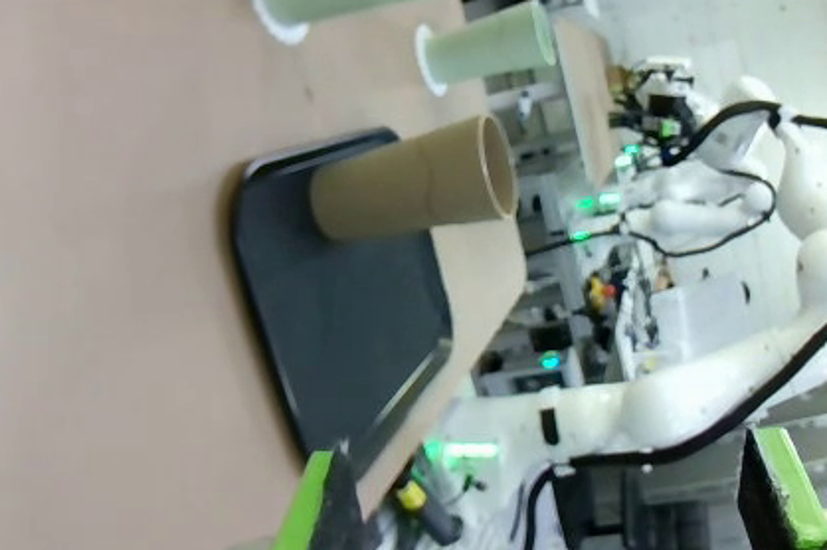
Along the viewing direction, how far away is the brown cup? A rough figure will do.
56 cm
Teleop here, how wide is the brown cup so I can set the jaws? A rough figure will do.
7 cm
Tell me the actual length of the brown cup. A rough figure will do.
17 cm
